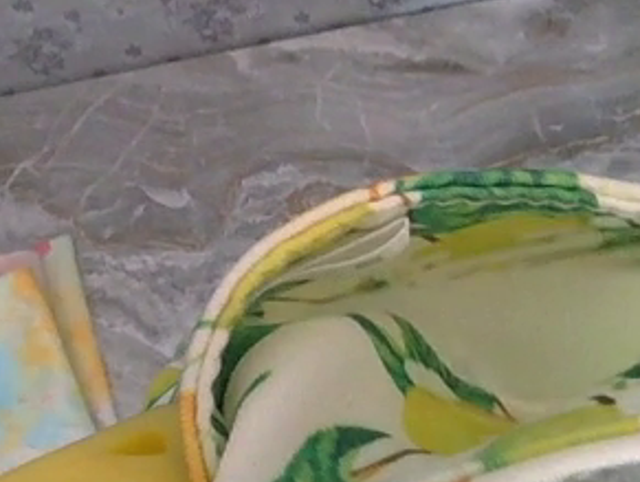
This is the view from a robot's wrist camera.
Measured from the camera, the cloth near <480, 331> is 10.2 cm away.
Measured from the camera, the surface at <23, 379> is 45.8 cm away.
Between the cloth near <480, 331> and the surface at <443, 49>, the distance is 50.4 cm.
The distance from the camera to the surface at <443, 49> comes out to 58.2 cm.
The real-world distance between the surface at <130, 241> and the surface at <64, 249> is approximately 4.0 cm.
